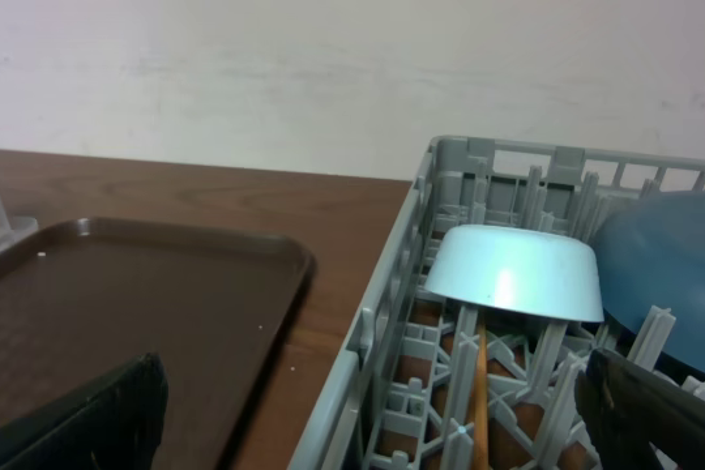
remaining gripper advance to the brown tray at pixel <110, 291>?
=> Roughly 9.8 in
For the fingers to point straight at the dishwasher rack at pixel <388, 422>, how much horizontal and vertical travel is needed?
=> Right 0.5 in / down 5.5 in
Please say if the brown tray at pixel <110, 291> is on the left or right of the tool.
=> Left
